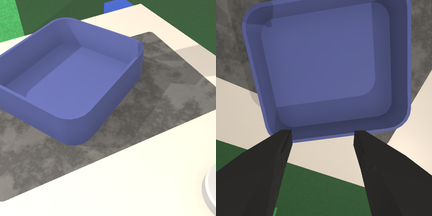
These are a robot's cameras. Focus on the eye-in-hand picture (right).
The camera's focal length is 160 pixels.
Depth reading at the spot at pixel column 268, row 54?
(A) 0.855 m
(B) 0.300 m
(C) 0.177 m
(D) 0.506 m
B
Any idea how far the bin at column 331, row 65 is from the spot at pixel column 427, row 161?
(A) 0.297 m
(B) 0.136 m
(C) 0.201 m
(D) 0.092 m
A
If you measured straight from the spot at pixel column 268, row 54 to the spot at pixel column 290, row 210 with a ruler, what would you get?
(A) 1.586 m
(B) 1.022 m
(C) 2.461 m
A
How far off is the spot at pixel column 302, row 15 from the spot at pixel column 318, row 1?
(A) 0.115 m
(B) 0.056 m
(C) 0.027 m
B
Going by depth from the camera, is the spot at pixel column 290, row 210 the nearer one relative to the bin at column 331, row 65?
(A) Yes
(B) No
B
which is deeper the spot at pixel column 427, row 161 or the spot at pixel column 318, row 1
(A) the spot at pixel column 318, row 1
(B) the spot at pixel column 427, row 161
B
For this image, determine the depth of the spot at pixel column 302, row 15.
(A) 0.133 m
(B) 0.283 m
B
